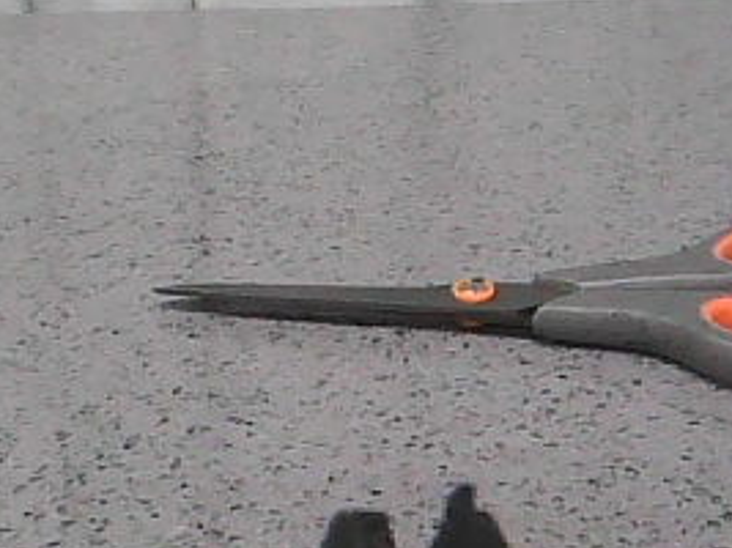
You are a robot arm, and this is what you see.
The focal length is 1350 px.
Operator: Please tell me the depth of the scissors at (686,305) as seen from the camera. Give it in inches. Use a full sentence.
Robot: The camera sees the scissors at (686,305) at a depth of 12.5 in.
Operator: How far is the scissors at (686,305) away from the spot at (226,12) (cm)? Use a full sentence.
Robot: The straight-line distance between the scissors at (686,305) and the spot at (226,12) is 33.6 cm.
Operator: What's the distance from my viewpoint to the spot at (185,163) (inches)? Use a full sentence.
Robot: Measured from the camera, the spot at (185,163) is 17.3 in away.
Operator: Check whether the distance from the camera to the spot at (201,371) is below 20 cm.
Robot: no
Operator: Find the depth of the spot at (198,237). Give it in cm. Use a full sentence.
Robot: The spot at (198,237) is at a depth of 38.9 cm.
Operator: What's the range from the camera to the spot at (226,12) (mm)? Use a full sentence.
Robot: The camera is separated from the spot at (226,12) by 598 mm.
